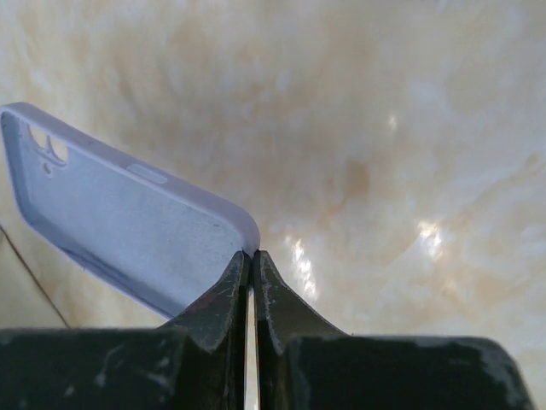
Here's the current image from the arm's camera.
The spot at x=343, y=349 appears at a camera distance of 33 millimeters.
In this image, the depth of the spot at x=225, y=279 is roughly 107 millimeters.
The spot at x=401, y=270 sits 202 millimeters from the camera.
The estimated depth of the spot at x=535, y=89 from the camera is 154 millimeters.
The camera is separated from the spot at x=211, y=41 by 211 millimeters.
